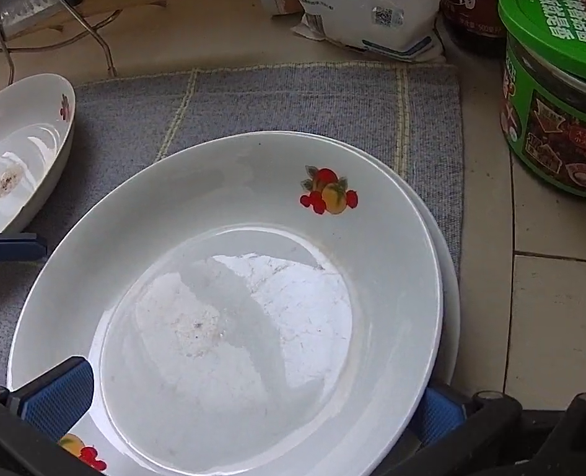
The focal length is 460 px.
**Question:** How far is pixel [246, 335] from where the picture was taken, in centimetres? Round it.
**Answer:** Estimated at 17 centimetres.

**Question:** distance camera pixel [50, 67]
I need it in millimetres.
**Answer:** Roughly 384 millimetres.

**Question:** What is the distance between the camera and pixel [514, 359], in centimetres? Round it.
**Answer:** 17 centimetres.

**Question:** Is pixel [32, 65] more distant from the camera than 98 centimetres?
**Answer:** no

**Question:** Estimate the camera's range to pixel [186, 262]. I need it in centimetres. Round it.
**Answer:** The depth is 19 centimetres.

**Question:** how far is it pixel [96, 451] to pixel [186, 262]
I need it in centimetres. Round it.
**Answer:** Around 9 centimetres.

